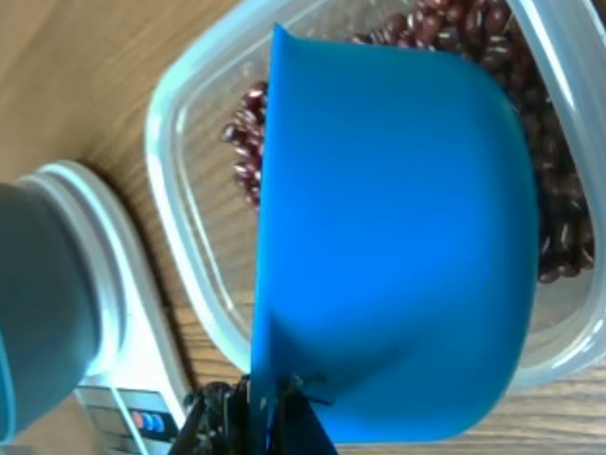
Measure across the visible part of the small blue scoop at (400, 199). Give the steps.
Actual span ≈ 7.4 cm
Edge pixels: (384, 441), (411, 51)
Span in the image = √((411 - 384)² + (441 - 51)²) = 391 px
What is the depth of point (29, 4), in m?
0.440
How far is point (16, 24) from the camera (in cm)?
46.7
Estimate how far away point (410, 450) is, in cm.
27.3
